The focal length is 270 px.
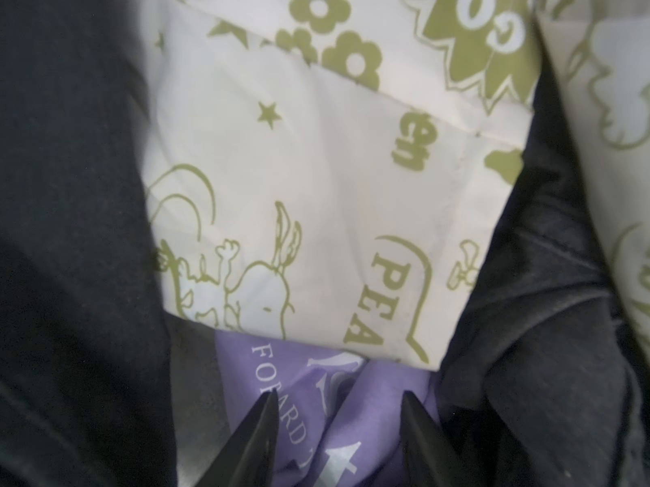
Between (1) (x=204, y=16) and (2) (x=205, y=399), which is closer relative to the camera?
(1) (x=204, y=16)

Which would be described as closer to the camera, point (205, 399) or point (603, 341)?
point (603, 341)

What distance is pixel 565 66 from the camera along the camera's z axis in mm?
63

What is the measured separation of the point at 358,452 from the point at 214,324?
81 millimetres

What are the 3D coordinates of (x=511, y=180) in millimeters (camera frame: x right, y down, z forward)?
(52, -16, 73)

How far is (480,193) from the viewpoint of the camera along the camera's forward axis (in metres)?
0.075

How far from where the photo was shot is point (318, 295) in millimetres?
86

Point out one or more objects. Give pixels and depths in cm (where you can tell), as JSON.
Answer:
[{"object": "cream printed fabric", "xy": [313, 190], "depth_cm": 8.1}, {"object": "cloth", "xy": [375, 392]}, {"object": "dark grey denim", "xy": [60, 253], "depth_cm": 9.4}]

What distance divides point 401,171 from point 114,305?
0.105 m

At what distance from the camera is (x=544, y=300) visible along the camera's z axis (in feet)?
0.275

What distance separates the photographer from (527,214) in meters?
0.088

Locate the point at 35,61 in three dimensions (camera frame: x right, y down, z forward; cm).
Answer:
(-7.8, -4.6, 7.9)

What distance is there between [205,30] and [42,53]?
0.043m

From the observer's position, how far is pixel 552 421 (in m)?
0.076

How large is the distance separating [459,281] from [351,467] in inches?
3.68

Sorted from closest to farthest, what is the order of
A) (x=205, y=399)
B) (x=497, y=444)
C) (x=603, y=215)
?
(x=603, y=215)
(x=497, y=444)
(x=205, y=399)

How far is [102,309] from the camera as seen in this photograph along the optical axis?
0.099 meters

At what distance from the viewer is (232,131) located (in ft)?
0.267
